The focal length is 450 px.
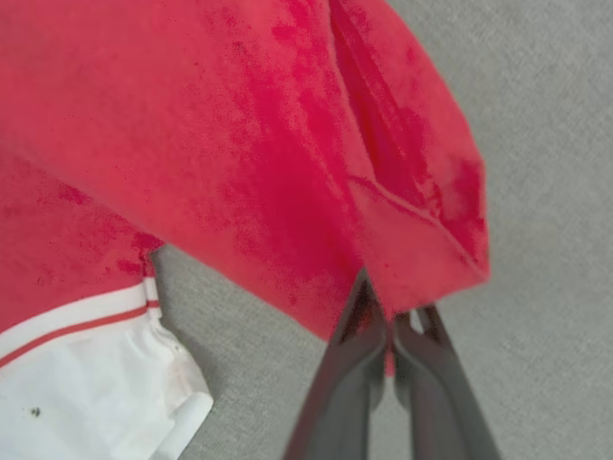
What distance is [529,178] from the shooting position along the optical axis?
22.3cm

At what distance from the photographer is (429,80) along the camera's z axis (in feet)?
0.662

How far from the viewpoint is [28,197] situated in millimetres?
222

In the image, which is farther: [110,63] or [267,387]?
[267,387]

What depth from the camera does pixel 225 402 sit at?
0.240 metres

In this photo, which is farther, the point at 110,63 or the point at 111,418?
the point at 111,418

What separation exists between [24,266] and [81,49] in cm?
10.6

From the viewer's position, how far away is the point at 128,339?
0.732ft

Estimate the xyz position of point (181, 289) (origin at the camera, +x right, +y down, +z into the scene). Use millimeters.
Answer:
(-60, 29, 228)

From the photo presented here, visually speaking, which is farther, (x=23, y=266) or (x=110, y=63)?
(x=23, y=266)

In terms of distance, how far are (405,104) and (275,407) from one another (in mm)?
169

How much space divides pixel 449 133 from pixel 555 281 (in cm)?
10.8

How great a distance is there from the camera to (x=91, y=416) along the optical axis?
227 mm

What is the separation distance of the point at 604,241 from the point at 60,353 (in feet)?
0.951

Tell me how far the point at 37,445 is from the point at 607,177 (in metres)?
0.330

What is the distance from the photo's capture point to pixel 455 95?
0.709ft

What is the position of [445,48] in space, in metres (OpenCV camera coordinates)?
(0.068, -0.090, 0.214)

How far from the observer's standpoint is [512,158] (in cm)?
22.1

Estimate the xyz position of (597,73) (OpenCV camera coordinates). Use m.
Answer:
(0.156, -0.086, 0.220)

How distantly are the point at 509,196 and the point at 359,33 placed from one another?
0.364 feet

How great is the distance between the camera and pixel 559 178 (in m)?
0.224
